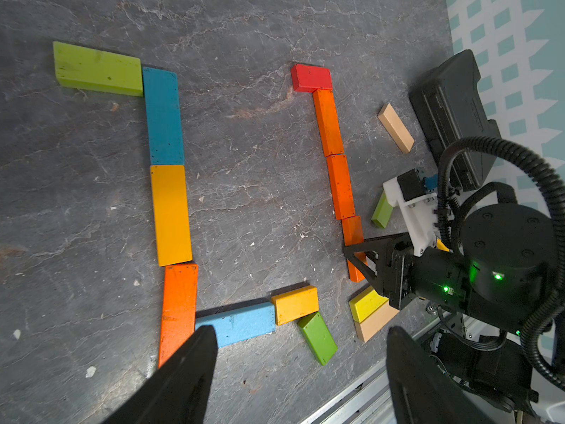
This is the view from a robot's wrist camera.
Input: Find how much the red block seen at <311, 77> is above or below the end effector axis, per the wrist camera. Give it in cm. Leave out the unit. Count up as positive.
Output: +8.9
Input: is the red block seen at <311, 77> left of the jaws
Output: nope
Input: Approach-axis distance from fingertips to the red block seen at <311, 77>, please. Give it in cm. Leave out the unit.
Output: 31.2
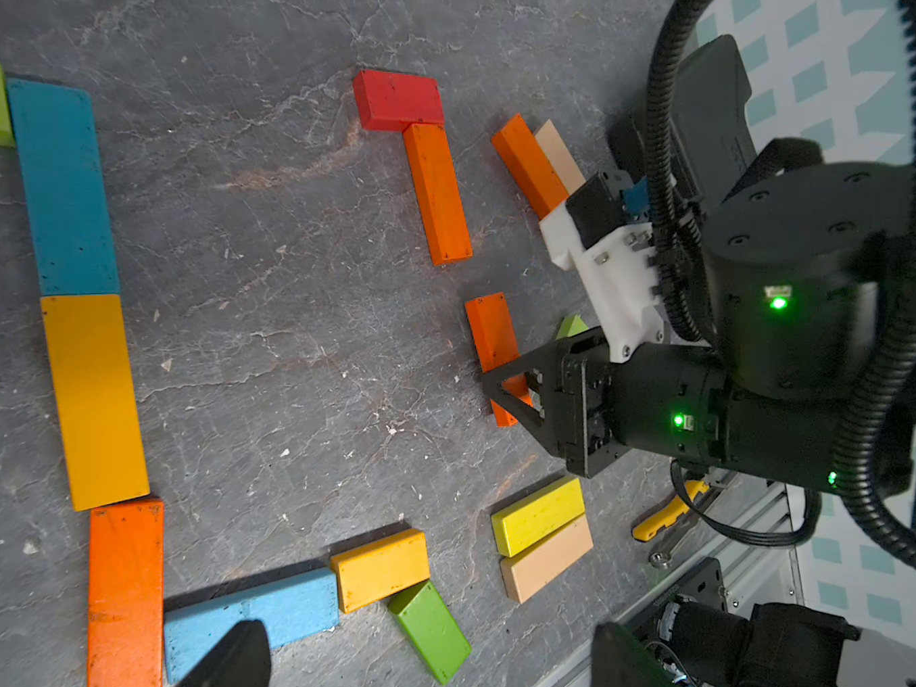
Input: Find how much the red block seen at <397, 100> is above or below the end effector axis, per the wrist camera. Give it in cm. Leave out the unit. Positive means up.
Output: +11.4
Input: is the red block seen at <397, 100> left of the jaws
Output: yep
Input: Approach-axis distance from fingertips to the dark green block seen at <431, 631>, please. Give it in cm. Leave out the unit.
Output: 13.2
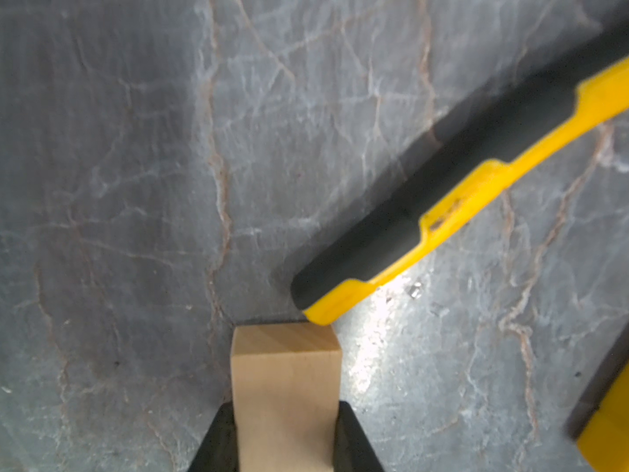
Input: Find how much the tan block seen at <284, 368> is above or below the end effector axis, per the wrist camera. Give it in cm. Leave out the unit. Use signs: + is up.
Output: +2.8
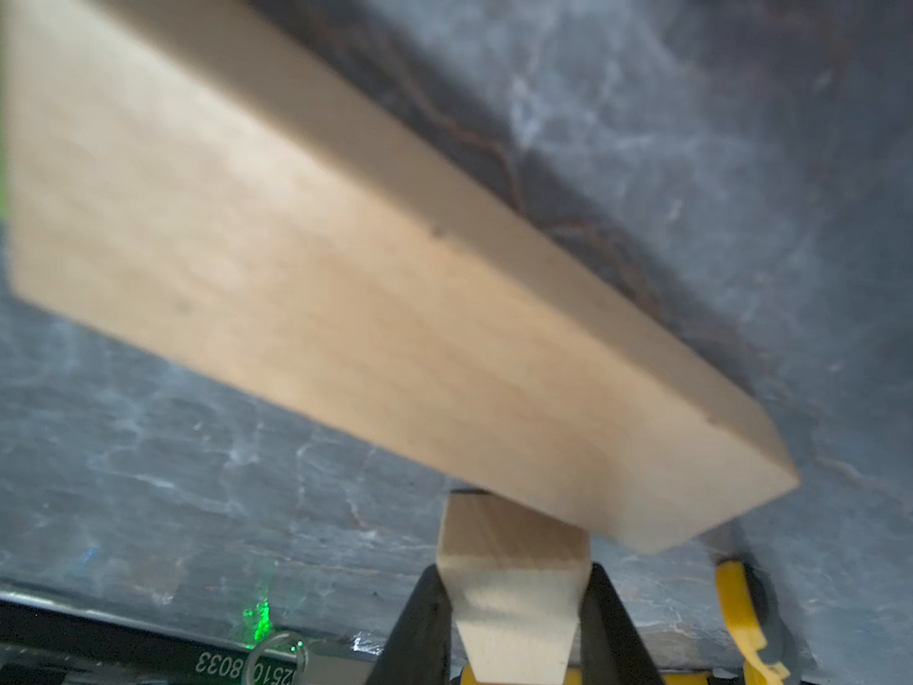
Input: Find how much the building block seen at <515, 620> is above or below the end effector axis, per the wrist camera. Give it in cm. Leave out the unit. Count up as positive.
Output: -0.4
